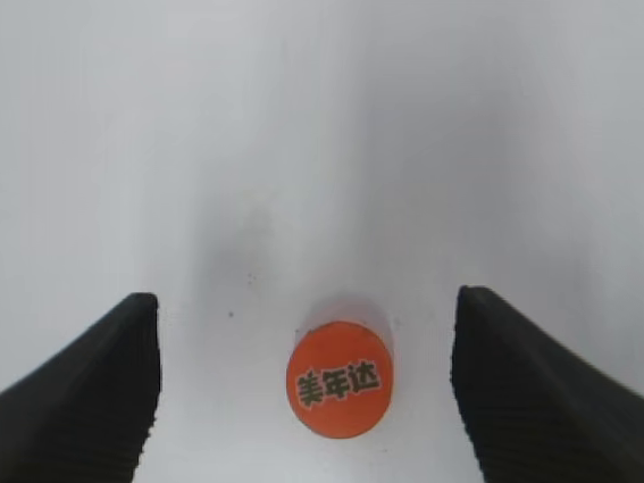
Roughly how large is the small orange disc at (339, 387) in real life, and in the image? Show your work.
Physical size ~ 2.9 cm
Endpoints: (339, 322), (339, 438)
Size in pixels = 438 - 322 = 116 px
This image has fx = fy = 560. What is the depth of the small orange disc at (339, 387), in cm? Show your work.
Distance from the camera = focal length * physical size / size in pixels = 560 * 2.9 / 116 = 14.0 cm
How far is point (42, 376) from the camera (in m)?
0.085
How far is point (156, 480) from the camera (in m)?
0.165
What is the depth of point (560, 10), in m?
0.157
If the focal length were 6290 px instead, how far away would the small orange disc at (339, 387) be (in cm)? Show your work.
Distance from the camera = focal length * physical size / size in pixels = 6290 * 2.9 / 116 = 157.2 cm
